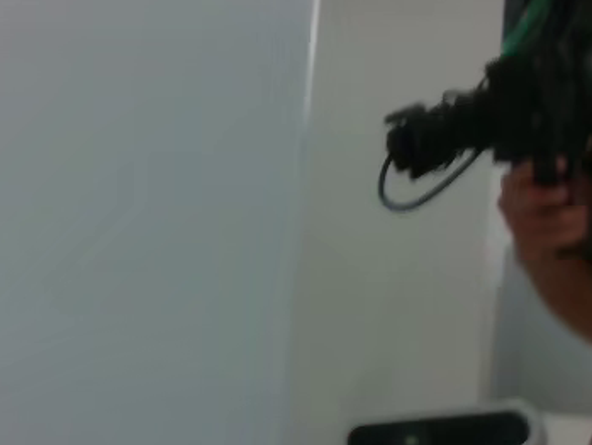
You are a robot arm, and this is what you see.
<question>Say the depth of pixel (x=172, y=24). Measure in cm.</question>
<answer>Depth: 83.5 cm.</answer>
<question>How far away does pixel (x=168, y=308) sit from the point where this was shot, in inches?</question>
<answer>Its depth is about 31.1 in.</answer>
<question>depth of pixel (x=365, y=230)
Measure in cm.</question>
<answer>The camera is 185.3 cm from pixel (x=365, y=230).</answer>
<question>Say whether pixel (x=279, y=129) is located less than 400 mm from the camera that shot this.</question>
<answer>No</answer>
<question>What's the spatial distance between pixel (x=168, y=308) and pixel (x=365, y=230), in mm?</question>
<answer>About 1087 mm.</answer>
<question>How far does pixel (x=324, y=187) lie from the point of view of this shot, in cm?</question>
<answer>186.3 cm.</answer>
